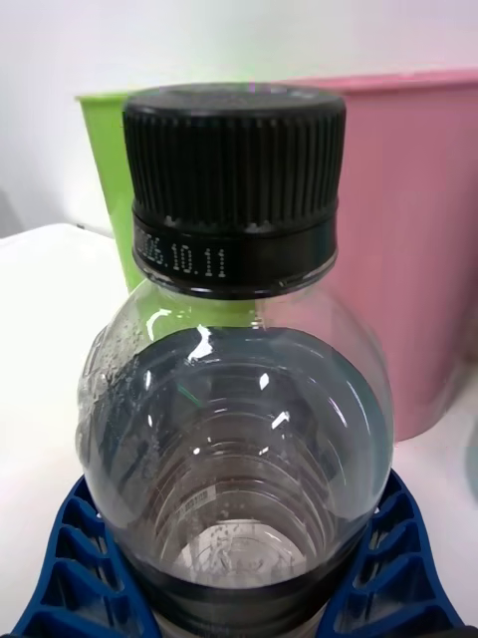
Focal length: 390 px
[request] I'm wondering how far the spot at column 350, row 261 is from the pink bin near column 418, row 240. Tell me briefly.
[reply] About 34mm, straight-line.
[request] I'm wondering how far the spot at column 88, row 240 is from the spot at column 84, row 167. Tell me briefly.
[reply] About 121mm, straight-line.
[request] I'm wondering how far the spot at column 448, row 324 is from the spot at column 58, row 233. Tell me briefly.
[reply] About 707mm, straight-line.
